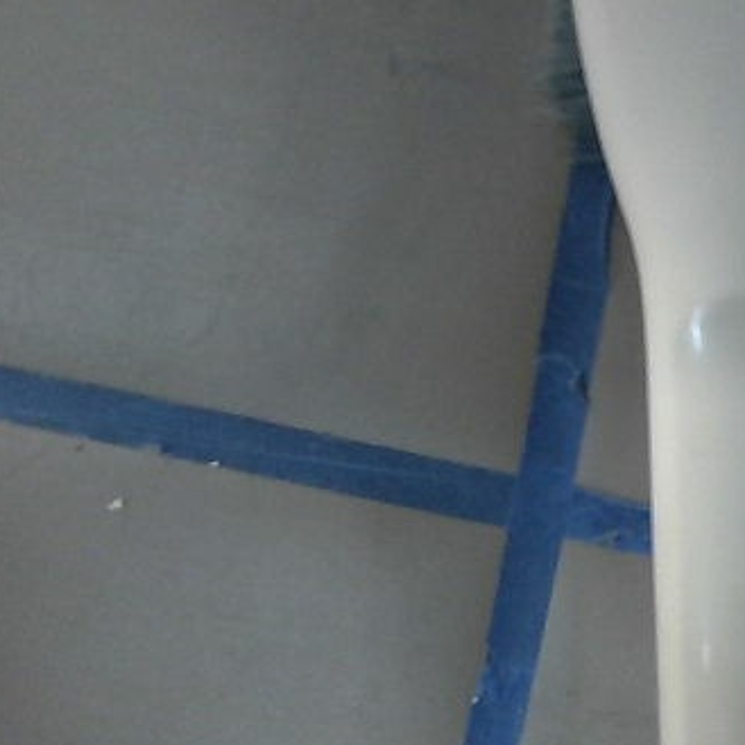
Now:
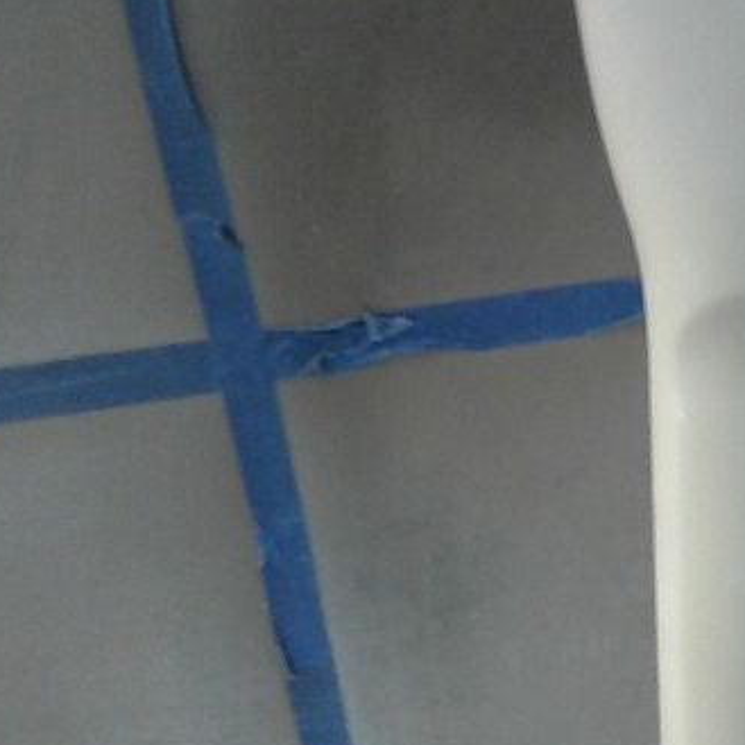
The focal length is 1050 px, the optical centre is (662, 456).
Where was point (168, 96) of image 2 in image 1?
[580, 234]
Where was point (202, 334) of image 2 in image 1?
[512, 469]
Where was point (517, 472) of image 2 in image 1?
out of view
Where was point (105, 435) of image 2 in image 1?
[379, 527]
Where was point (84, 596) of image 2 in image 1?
[295, 666]
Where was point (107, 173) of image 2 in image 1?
[488, 284]
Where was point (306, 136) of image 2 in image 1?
hidden
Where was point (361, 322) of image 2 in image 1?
hidden
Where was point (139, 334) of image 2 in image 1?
[453, 446]
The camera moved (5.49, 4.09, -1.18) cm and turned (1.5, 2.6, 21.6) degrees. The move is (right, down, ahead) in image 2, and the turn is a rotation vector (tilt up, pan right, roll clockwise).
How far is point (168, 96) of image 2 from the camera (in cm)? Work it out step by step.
In image 1: (580, 234)
Lens distortion: small
With the camera's turn undone = (580, 234) rotated by (-1.5, -2.6, -21.6) degrees = (462, 315)
Shift in x = 462 − 168 = 294 px
Pixels from centre = 462 − 662 = -200 px
Depth = (focal length × move right − pixels from centre × move ahead) ÷ shift = (1050 × 5.49 − (-200) × (-1.18)) ÷ 294 = (5764.5 − 236) ÷ 294 = 5528.5 ÷ 294 = 18.8 cm
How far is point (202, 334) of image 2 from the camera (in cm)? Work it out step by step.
In image 1: (512, 469)
Lens distortion: small
With the camera's turn undone = (512, 469) rotated by (-1.5, -2.6, -21.6) degrees = (485, 560)
Shift in x = 485 − 202 = 283 px
Pixels from centre = 485 − 662 = -177 px
Depth = (focal length × move right − pixels from centre × move ahead) ÷ shift = (1050 × 5.49 − (-177) × (-1.18)) ÷ 283 = (5764.5 − 208.86) ÷ 283 = 5555.64 ÷ 283 = 19.6 cm
